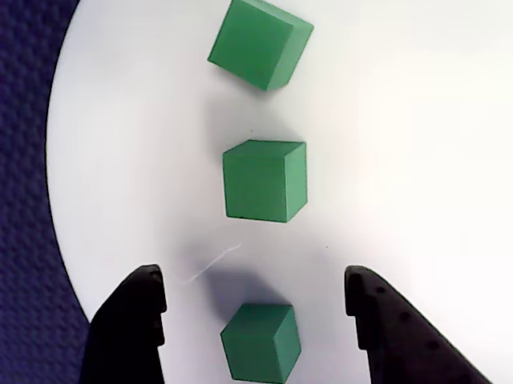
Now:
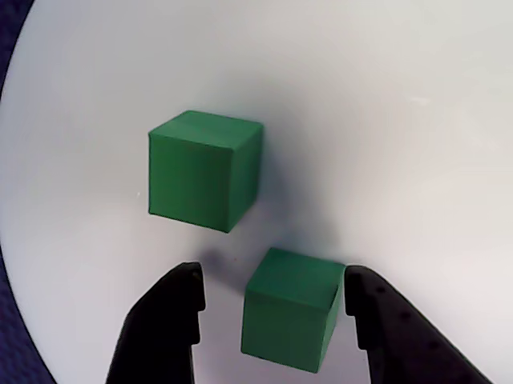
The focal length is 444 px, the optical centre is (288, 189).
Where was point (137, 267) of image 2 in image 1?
[172, 128]
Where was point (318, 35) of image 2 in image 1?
out of view
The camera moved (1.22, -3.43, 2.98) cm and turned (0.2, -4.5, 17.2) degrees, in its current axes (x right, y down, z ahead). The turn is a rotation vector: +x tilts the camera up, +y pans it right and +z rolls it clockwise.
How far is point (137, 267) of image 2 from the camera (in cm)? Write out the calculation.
Same point in image 1: (172, 128)
Lens distortion: too large to triangulate
Estimated depth ~ 12.8 cm
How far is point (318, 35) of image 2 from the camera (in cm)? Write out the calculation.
Same point in image 1: out of view, so can't triangulate
Estimated depth ~ 9.5 cm
